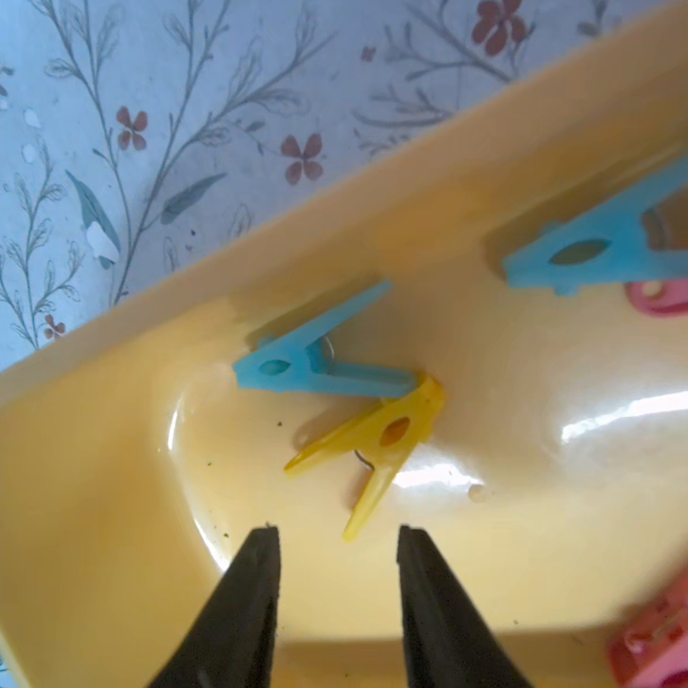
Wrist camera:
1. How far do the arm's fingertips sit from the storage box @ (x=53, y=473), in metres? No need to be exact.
About 0.09 m straight-line.
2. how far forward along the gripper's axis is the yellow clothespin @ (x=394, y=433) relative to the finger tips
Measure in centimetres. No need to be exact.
3 cm from the fingertips.
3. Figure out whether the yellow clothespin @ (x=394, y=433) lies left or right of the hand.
Right, I think.
